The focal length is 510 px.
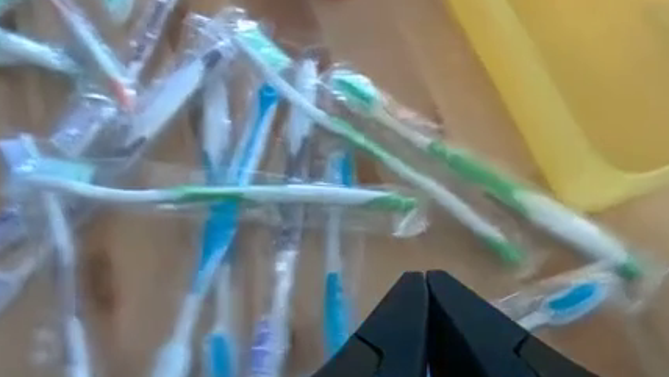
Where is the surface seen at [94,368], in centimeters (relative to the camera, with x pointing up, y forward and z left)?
(-8.3, 24.3, 11.1)

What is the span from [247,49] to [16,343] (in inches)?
7.21

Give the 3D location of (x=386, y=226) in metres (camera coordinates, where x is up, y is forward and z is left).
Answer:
(-0.018, 0.245, -0.026)

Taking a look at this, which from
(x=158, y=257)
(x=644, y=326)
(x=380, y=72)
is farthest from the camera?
(x=380, y=72)

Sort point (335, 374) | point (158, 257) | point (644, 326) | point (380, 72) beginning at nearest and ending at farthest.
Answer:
point (335, 374) → point (644, 326) → point (158, 257) → point (380, 72)

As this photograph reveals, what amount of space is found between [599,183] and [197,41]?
0.218 meters

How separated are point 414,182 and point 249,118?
95 mm

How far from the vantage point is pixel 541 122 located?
220 millimetres

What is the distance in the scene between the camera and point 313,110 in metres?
0.268

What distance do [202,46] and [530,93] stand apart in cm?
17.5

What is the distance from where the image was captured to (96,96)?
278 millimetres

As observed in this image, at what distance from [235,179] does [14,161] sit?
0.110 meters

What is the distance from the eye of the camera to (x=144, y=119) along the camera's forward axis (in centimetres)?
27.2

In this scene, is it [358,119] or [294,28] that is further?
[294,28]

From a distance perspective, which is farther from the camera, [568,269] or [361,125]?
[361,125]

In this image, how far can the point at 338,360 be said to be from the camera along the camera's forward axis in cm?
6.6

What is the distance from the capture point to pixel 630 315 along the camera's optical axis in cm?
21.2

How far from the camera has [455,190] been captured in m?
0.245

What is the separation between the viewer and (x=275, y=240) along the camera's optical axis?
0.249m

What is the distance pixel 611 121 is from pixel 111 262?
0.869ft

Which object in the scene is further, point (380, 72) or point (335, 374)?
point (380, 72)

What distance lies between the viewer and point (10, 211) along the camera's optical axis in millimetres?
269

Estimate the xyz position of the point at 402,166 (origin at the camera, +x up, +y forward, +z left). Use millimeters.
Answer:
(11, 255, -35)
